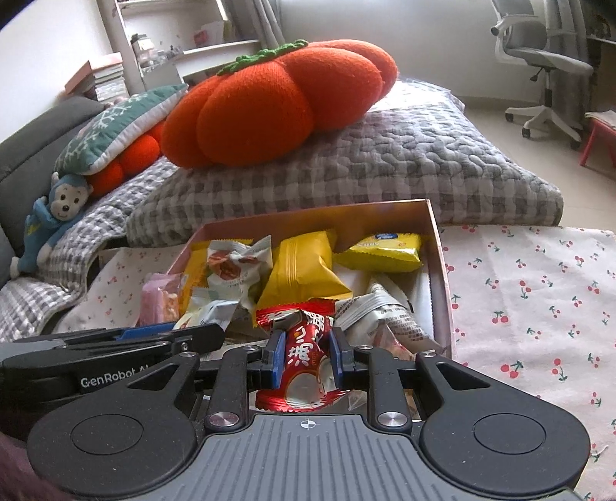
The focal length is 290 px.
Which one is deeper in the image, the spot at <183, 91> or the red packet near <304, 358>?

The spot at <183, 91>.

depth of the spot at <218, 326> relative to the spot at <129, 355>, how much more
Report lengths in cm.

About 6.9 centimetres.

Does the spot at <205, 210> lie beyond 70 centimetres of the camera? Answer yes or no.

No.

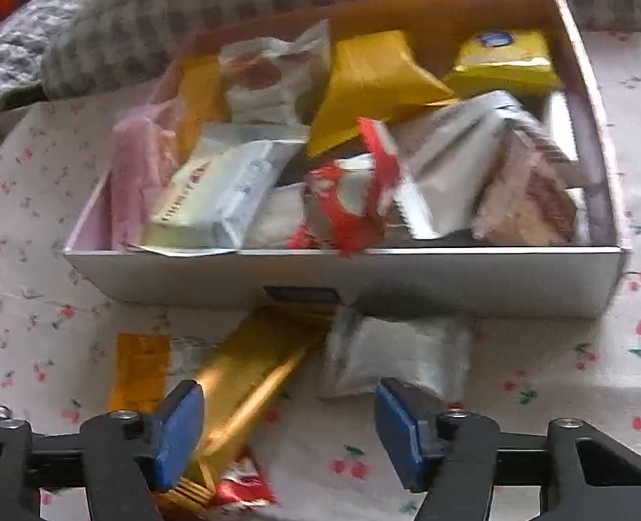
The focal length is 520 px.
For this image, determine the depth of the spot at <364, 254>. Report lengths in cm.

About 18.5 centimetres.

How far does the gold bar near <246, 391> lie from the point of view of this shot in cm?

About 19.2 centimetres.

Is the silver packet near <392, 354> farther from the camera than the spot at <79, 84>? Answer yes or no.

No.

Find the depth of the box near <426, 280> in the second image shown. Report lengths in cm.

About 19.0 centimetres.

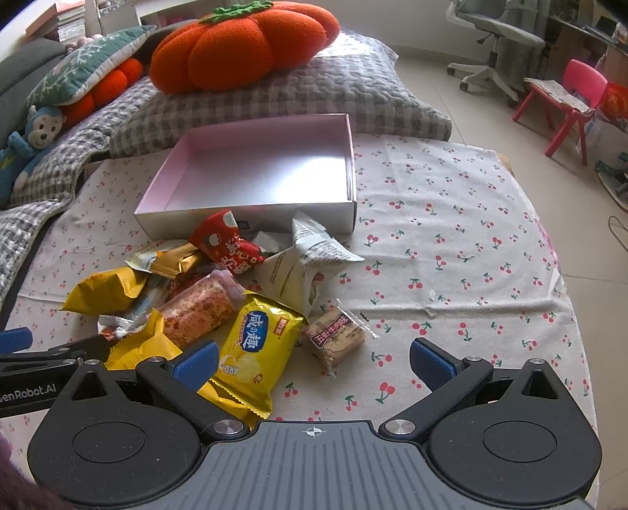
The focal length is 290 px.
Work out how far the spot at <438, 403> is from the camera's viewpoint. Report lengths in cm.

About 6.4 centimetres.

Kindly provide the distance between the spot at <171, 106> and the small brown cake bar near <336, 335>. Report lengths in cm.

About 49.1 centimetres.

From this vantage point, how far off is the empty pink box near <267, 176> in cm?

About 37.7 centimetres.

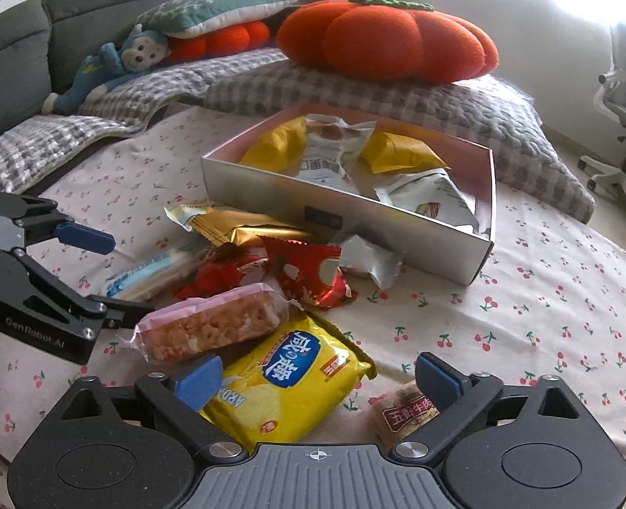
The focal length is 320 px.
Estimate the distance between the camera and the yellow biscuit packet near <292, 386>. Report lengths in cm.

About 13.9 centimetres.

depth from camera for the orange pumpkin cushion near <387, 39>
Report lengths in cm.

About 34.0 centimetres.

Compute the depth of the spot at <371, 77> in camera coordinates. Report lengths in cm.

About 39.6 centimetres.

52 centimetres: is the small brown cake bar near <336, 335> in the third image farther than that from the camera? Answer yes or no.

No.

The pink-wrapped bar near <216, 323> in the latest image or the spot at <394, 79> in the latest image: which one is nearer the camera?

The pink-wrapped bar near <216, 323> in the latest image.

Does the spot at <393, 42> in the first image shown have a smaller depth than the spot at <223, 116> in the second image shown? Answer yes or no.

No.

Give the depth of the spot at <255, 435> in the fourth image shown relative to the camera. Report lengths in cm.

About 12.5 centimetres.

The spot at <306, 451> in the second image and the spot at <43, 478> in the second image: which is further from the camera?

The spot at <306, 451> in the second image.

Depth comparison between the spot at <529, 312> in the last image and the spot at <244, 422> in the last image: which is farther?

The spot at <529, 312> in the last image.

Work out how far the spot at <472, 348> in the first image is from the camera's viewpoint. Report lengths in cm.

About 18.0 centimetres.

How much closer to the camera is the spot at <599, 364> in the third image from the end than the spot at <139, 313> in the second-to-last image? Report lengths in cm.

7.2 centimetres.

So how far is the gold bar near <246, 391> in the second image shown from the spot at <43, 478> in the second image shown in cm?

About 11.8 centimetres.

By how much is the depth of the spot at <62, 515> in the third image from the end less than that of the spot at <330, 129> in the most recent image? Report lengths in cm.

7.2 centimetres.

